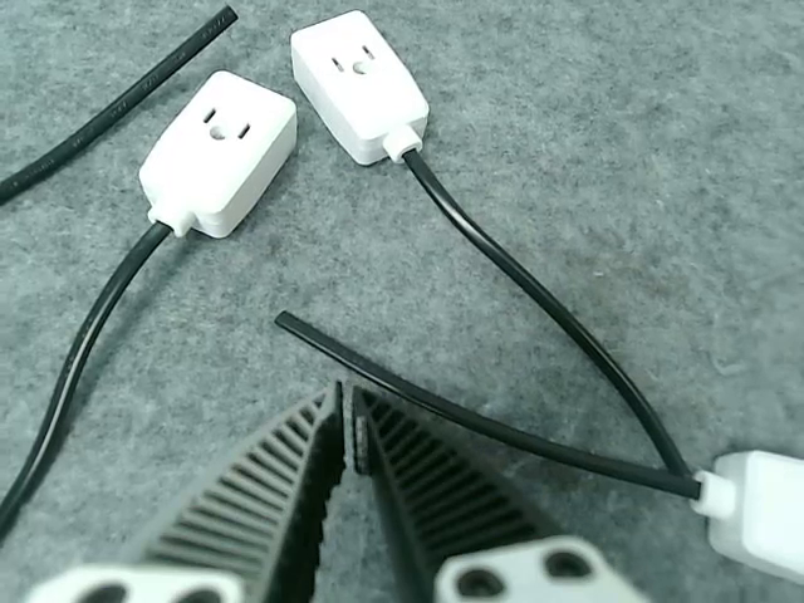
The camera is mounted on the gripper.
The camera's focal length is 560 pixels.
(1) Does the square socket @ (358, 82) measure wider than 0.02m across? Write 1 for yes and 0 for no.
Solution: 1
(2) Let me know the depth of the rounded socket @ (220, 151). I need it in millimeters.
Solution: Approximately 166mm.
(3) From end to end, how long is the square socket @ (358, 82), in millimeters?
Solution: It comes to about 53mm.
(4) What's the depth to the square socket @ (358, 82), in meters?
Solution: Approximately 0.183m.
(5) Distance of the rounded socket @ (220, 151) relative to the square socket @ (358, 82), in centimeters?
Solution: Around 5.0cm.
